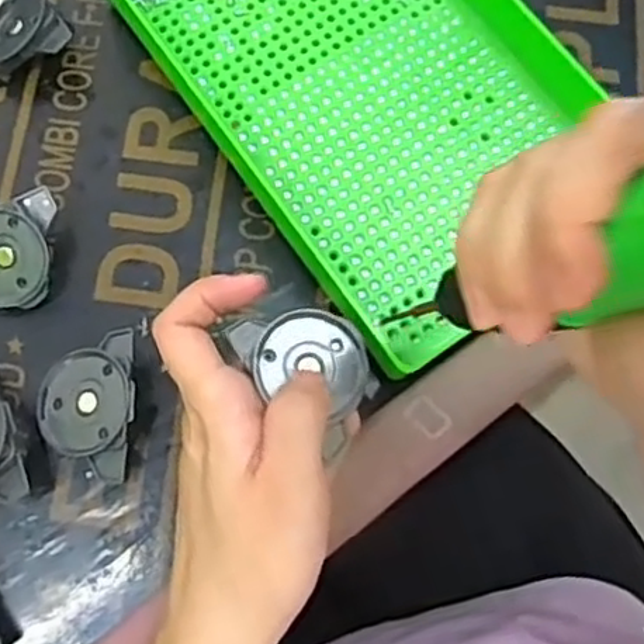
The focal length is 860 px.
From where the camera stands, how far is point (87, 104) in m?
0.40

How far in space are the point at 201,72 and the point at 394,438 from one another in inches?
7.46

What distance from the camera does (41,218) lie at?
362 mm

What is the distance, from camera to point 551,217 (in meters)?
0.21

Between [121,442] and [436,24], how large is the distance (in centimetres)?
24.5

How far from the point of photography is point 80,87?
0.40m

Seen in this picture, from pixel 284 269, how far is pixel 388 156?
71 mm

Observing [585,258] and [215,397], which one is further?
[215,397]

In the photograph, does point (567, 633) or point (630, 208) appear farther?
point (567, 633)

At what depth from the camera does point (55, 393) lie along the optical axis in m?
0.35

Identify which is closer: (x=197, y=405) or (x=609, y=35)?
(x=197, y=405)

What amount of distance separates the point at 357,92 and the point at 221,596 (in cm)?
23.1

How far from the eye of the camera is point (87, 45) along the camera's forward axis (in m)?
0.41

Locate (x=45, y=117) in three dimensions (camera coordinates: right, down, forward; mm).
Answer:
(-134, -99, 399)

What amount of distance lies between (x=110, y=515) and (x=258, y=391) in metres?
0.09

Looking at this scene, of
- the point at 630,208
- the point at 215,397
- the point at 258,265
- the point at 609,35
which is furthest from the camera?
the point at 609,35

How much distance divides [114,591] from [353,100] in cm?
23.9

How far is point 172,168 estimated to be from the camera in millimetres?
397

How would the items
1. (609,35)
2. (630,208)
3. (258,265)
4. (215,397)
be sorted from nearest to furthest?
1. (630,208)
2. (215,397)
3. (258,265)
4. (609,35)

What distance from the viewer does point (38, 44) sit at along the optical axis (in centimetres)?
38.1

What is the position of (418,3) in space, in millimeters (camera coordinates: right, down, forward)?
(47, -156, 414)

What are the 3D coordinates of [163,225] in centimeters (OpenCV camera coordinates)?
(-7.3, -4.4, 39.1)

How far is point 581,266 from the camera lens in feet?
0.68
